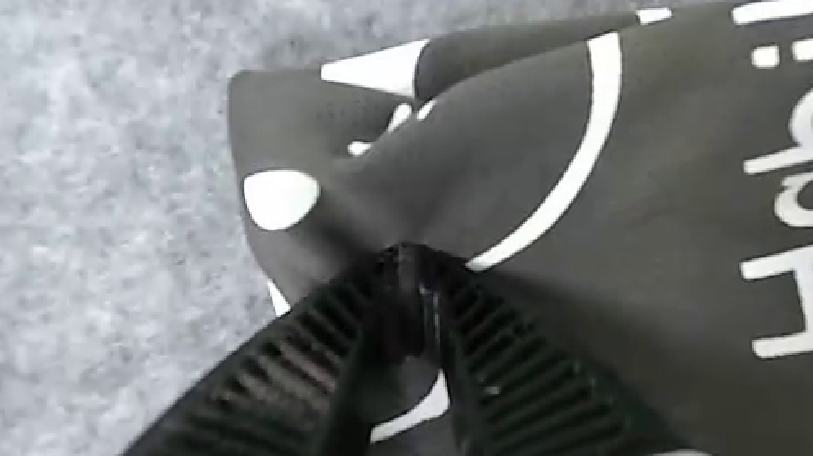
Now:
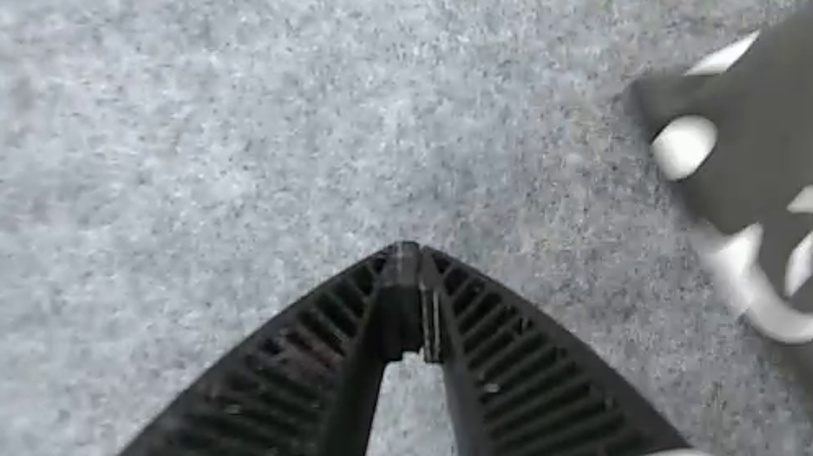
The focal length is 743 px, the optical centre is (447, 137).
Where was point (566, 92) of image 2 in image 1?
[297, 21]
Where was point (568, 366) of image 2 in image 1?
on the gripper
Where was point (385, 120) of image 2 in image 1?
[50, 95]
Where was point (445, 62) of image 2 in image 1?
[117, 2]
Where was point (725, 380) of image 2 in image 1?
hidden
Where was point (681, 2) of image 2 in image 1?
out of view
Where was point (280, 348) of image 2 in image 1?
on the gripper
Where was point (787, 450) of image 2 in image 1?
hidden
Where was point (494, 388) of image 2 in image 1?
on the gripper
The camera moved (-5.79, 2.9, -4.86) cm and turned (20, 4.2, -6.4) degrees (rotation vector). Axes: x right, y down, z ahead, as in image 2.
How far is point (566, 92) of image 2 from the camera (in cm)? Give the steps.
Same point in image 1: (297, 21)
Lens distortion: small
Without the rotation = (297, 21) rotated by (-20, -4.2, 6.4) degrees = (238, 263)
Parallax in x = 238 - 566 = -328 px
Pixels from centre = 238 - 447 = -209 px
Depth = (focal length * move right - pixels from centre * move ahead) / parallax = (743 * (-5.79) - (-209) * (-4.86)) / (-328) = (-4301.97 - 1015.74) / (-328) = -5317.71 / (-328) = 16.2 cm
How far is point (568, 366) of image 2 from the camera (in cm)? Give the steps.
Same point in image 1: it moves with the camera, so can't triangulate
Depth by eye: about 9.6 cm
